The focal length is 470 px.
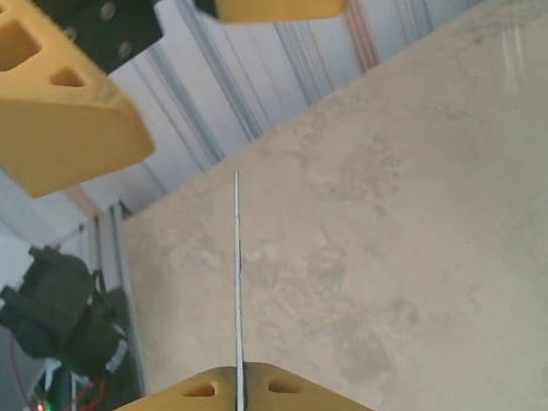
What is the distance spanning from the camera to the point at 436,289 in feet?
1.363

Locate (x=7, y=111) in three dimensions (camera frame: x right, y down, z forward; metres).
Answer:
(-0.052, -0.018, 0.088)

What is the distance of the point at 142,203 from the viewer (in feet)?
2.586

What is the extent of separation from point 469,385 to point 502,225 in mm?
157

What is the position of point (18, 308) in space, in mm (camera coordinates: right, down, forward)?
(-225, 91, 395)

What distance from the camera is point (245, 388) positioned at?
77mm

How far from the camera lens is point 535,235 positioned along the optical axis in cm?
41.5

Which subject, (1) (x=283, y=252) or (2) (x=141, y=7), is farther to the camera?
(1) (x=283, y=252)

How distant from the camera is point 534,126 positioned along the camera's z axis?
512 mm

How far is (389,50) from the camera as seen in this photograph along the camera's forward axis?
80.4 centimetres

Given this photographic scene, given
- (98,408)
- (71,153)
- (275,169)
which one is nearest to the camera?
(71,153)

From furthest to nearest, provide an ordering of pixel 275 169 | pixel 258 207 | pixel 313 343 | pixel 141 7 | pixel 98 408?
1. pixel 275 169
2. pixel 258 207
3. pixel 98 408
4. pixel 313 343
5. pixel 141 7

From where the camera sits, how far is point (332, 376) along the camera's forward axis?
393mm

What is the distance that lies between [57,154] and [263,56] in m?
0.677

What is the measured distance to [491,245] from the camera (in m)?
0.426

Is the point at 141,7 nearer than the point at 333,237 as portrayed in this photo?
Yes

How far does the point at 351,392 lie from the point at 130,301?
12.22 inches

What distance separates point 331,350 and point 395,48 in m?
0.573

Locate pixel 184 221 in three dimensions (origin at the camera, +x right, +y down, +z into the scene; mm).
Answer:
(-125, 23, 650)

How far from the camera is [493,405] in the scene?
0.330m

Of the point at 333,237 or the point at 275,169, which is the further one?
the point at 275,169

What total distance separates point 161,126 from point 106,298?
0.290 metres

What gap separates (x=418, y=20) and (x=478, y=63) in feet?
0.653
